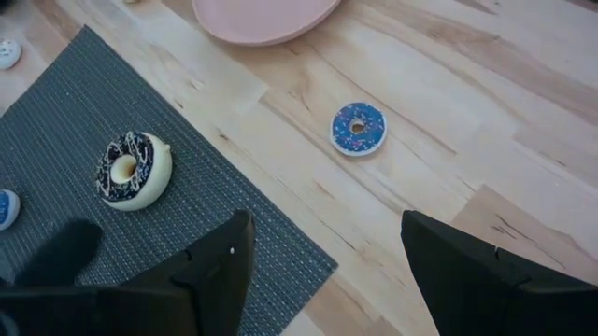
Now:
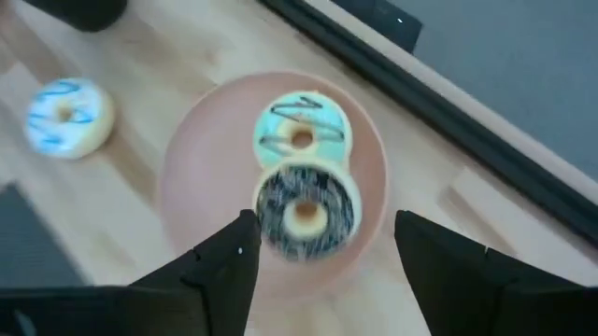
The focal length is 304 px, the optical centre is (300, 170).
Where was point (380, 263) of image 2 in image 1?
[356, 18]
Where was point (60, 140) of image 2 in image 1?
out of view
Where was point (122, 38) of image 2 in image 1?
out of view
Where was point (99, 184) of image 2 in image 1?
[153, 14]
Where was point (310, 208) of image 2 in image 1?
out of view
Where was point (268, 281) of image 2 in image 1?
[271, 33]
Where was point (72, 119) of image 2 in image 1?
out of view
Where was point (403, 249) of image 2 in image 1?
on the gripper
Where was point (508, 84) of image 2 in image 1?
out of view
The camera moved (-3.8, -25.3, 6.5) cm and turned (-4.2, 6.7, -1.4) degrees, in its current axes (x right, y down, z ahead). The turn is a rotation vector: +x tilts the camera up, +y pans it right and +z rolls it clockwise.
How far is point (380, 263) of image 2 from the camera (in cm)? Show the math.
Match in image 1: (356, 18)
Lens distortion: small
With the camera's turn undone = (356, 18) rotated by (4.2, -6.7, 1.4) degrees = (325, -7)
Disparity in y = -7 − 263 = -270 px
Pixels from centre = -7 − 170 = -177 px
Depth = (focal length × move down − pixels from centre × move ahead) ÷ disparity = (304 × (-25.3) − (-177) × 6.5) ÷ (-270) = (-7691.2 − (-1150.5)) ÷ (-270) = -6540.7 ÷ (-270) = 24.2 cm
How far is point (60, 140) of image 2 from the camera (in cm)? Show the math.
Match in image 1: out of view, so can't triangulate
Depth ≈ 27.7 cm
